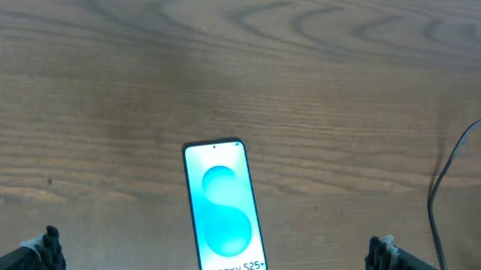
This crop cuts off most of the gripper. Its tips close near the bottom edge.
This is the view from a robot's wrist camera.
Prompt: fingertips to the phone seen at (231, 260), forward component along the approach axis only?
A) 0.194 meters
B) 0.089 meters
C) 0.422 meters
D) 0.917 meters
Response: A

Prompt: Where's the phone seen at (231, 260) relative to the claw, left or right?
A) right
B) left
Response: A

